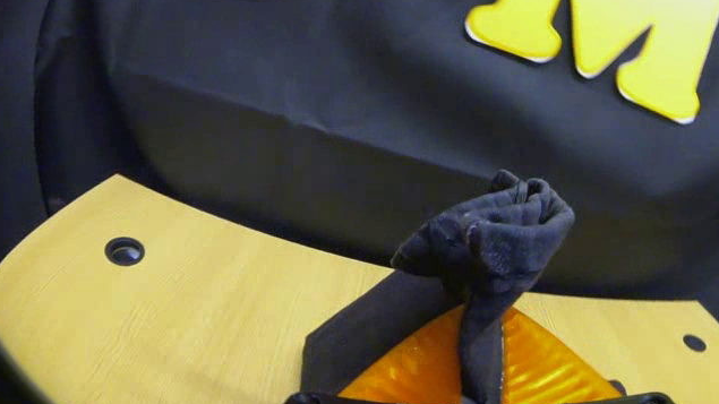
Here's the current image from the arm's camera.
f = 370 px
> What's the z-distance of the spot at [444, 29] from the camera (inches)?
14
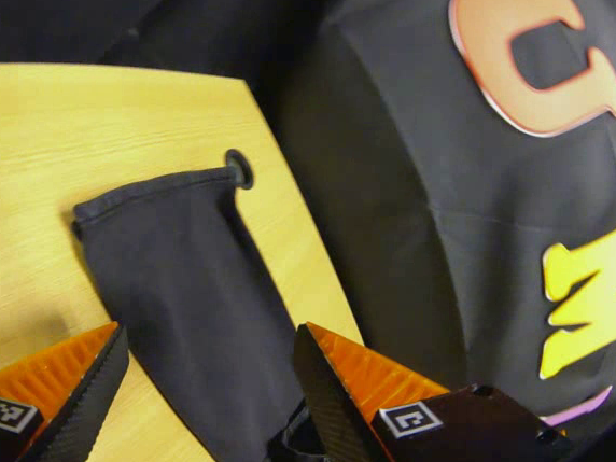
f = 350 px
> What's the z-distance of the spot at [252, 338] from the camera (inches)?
13
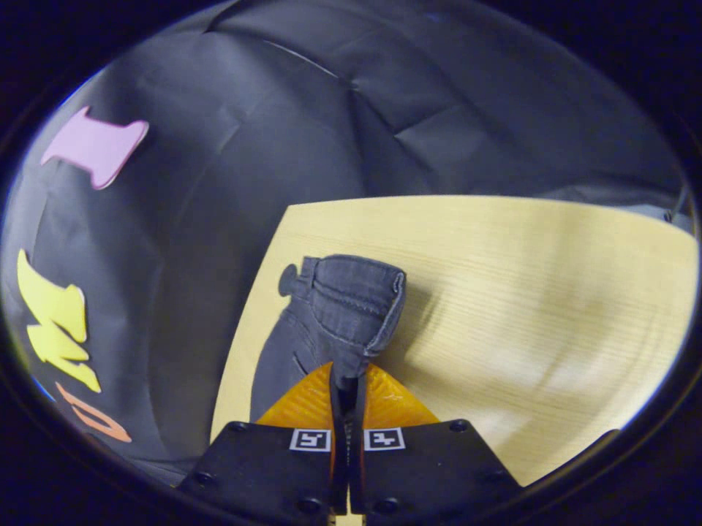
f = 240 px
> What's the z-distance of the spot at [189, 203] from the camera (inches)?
15
